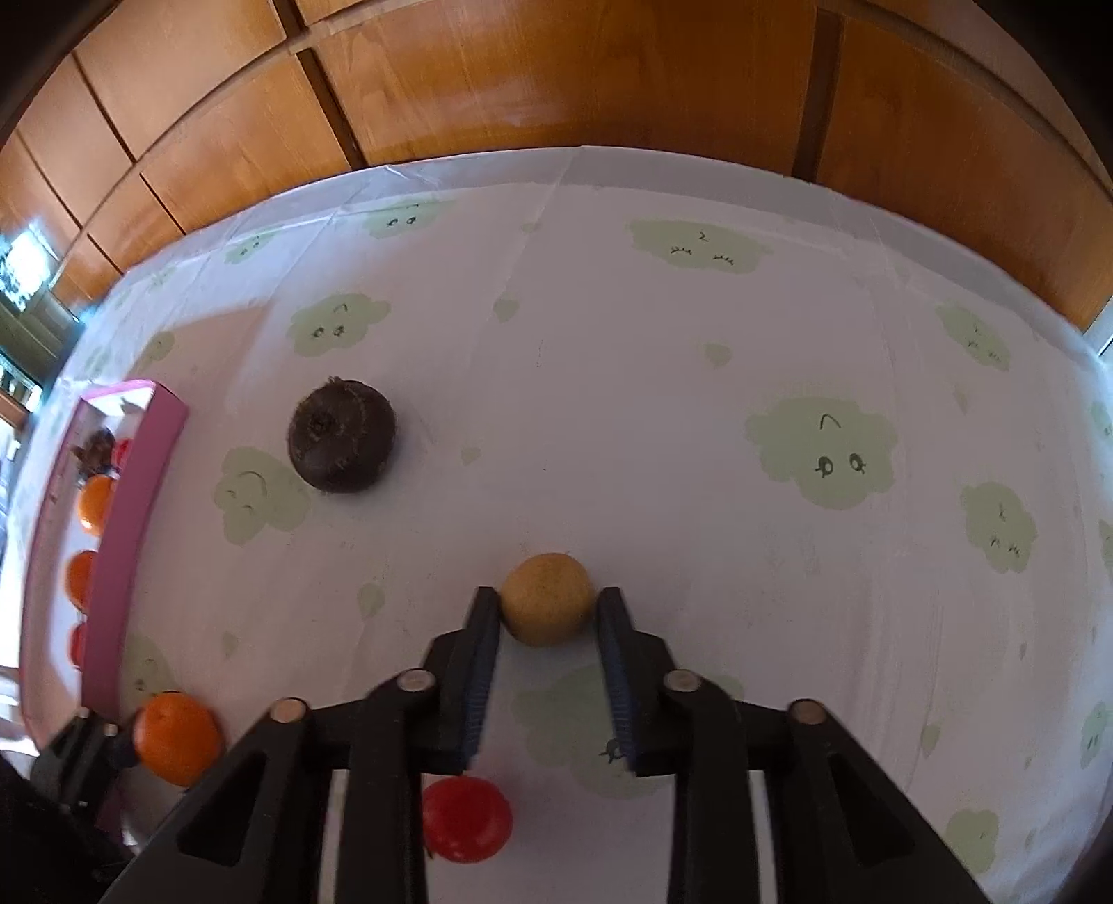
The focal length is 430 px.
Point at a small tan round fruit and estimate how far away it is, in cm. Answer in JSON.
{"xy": [547, 594], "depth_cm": 10.9}
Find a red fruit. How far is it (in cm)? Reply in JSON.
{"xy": [465, 814], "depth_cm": 8.9}
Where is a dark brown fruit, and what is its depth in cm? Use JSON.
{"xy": [341, 428], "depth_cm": 13.9}
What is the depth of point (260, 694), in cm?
12.5
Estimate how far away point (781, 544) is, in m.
0.124
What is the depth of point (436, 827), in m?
0.086
